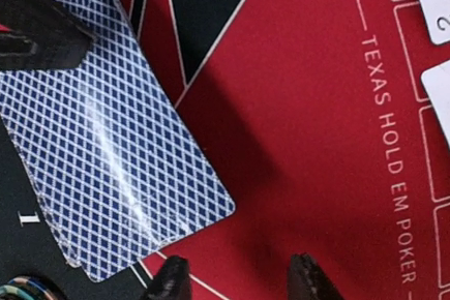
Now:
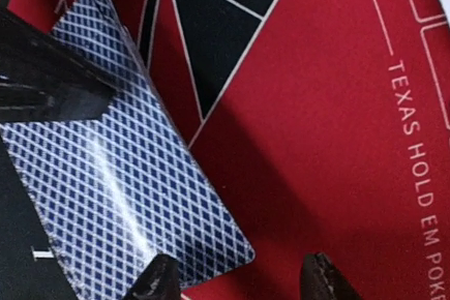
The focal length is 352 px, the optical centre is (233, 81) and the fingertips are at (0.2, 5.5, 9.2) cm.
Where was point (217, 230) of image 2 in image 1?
[200, 184]
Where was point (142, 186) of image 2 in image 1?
[129, 144]
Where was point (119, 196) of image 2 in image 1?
[107, 150]
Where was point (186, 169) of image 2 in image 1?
[172, 125]
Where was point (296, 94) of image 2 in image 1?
[275, 63]
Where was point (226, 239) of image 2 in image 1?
[208, 193]
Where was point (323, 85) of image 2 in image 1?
[300, 55]
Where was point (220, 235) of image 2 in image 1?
[202, 189]
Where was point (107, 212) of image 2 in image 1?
[95, 166]
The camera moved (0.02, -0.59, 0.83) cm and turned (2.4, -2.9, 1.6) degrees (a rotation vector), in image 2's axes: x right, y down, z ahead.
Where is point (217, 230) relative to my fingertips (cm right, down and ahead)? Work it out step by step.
In image 1: (200, 184)
Lens distortion: too large to triangulate
Depth by eye ≈ 9.2 cm
Right of the camera ≈ -0.4 cm
Down from the camera ≈ 4.1 cm
Offset = (right, down, depth) - fingertips = (-0.4, 4.1, 9.2) - (0.2, 5.5, 9.2) = (-0.6, -1.4, 0.0) cm
Is that point where the fingertips would close? maybe
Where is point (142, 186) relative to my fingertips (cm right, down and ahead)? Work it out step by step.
In image 1: (129, 144)
Lens distortion: too large to triangulate
Depth by eye ≈ 9.8 cm
Right of the camera ≈ -2.7 cm
Down from the camera ≈ 3.1 cm
Offset = (right, down, depth) - fingertips = (-2.7, 3.1, 9.8) - (0.2, 5.5, 9.2) = (-2.9, -2.4, 0.6) cm
Is that point where the fingertips would close? no
